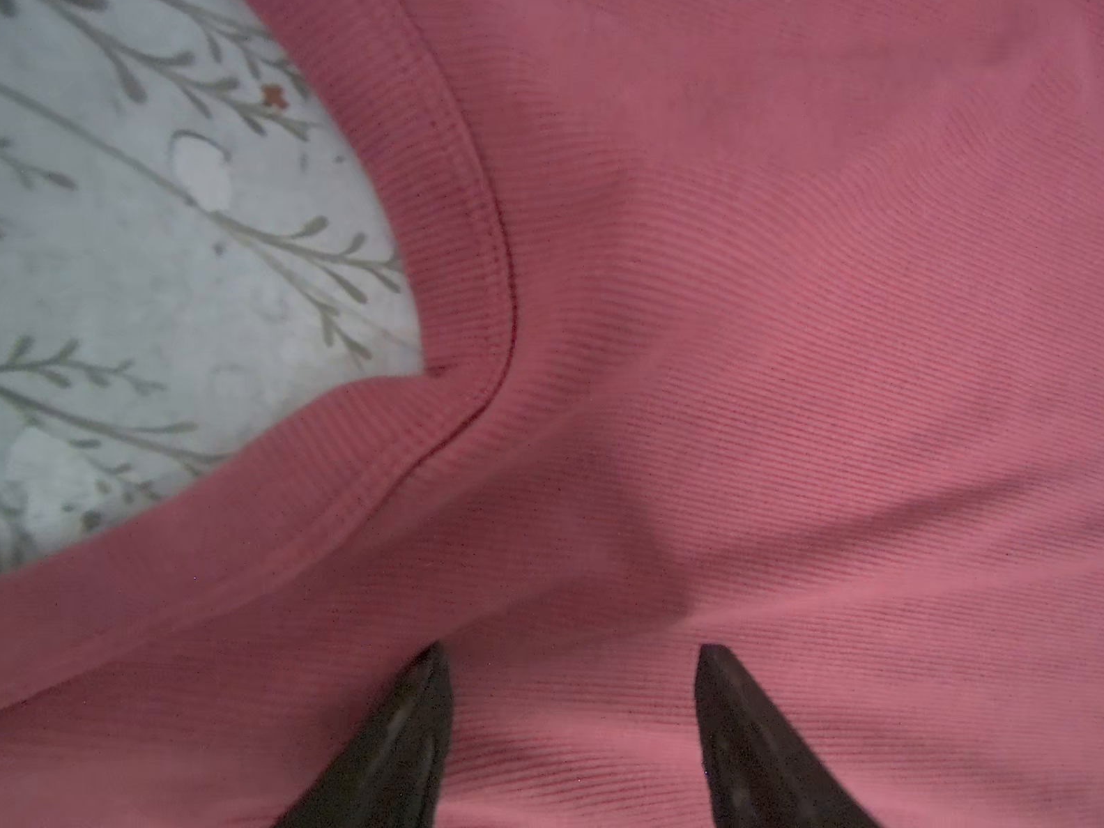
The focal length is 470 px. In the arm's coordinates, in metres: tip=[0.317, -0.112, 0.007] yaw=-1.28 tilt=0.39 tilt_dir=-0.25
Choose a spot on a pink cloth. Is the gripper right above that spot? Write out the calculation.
Pink cloth: at (847, 399)
Spot straight below the gripper: (573, 667)
Offset right in the image ≈ 0.056 m
Offset up in the image ≈ 0.052 m
Image right, in the arm's axes = (cos(yaw), sin(yaw)) = (cos(-1.28), sin(-1.28)) = (0.287, -0.958)
Image up, in the arm's axes = (-sin(yaw), cos(yaw)) = (0.958, 0.287)
Move = offset right × image right + offset up × image up = 0.056 × (0.287, -0.958) + 0.052 × (0.958, 0.287) = (0.066, -0.039) m
New position = tip + move = (0.317, -0.112) + (0.066, -0.039) = (0.383, -0.151) m
Distance to move = √(0.066² + (-0.039)²) = 0.077 m
Lined up (within 0.02 m)? 0.077 ≥ 0.02, so no
